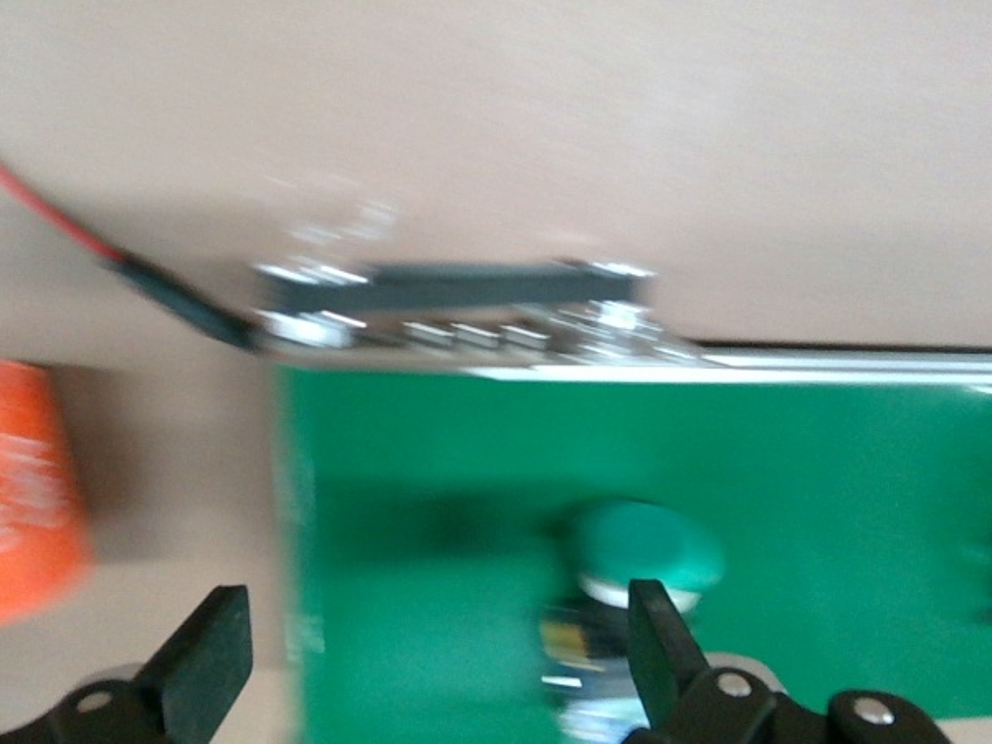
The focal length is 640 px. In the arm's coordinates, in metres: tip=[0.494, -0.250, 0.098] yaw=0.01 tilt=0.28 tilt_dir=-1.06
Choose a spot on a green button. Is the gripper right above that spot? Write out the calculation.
Green button: at (643, 554)
Where the gripper would land: (432, 509)
Gap right in the image ≈ 0.067 m
Gap up in the image ≈ -0.018 m
Image right, in the arm's axes = (cos(yaw), sin(yaw)) = (cos(0.01), sin(0.01)) = (1.000, 0.010)
Image up, in the arm's axes = (-sin(yaw), cos(yaw)) = (-0.010, 1.000)
Move = gap right · image right + gap up · image up = 0.067 · (1.000, 0.010) + (-0.018) · (-0.010, 1.000) = (0.067, -0.017) m
Goal = tip + move = (0.494, -0.250) + (0.067, -0.017) = (0.561, -0.267) m
Distance to move = √(0.067² + (-0.017)²) = 0.069 m
Lined up (within 0.02 m)? 0.069 ≥ 0.02, so no
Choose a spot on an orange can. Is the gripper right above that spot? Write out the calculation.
Orange can: at (7, 490)
Where the gripper would land: (432, 509)
Gap right in the image ≈ -0.142 m
Gap up in the image ≈ 0.001 m
Image right, in the arm's axes = (cos(yaw), sin(yaw)) = (cos(0.01), sin(0.01)) = (1.000, 0.010)
Image up, in the arm's axes = (-sin(yaw), cos(yaw)) = (-0.010, 1.000)
Move = gap right · image right + gap up · image up = -0.142 · (1.000, 0.010) + 0.001 · (-0.010, 1.000) = (-0.142, 0.000) m
Goal = tip + move = (0.494, -0.250) + (-0.142, 0.000) = (0.352, -0.250) m
Distance to move = √((-0.142)² + 0.000²) = 0.142 m
Lined up (within 0.02 m)? 0.142 ≥ 0.02, so no
